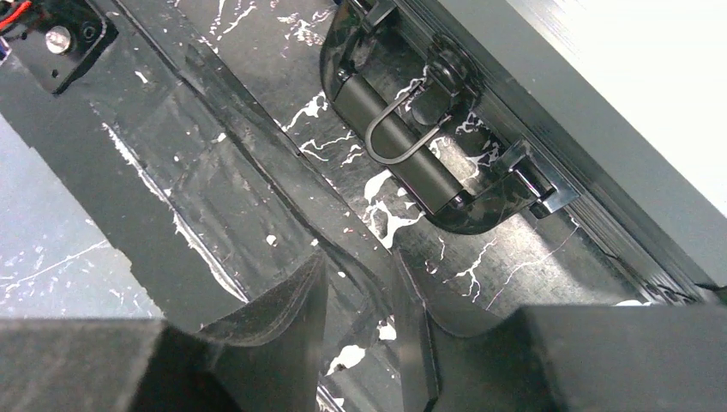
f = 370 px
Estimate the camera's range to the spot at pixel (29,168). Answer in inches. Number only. 11.0
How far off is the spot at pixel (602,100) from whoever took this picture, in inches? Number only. 4.6
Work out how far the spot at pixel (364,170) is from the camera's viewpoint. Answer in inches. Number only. 9.1
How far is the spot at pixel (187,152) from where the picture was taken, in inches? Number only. 10.1
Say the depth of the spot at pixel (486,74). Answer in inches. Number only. 5.9
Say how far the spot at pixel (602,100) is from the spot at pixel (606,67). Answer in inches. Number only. 0.4
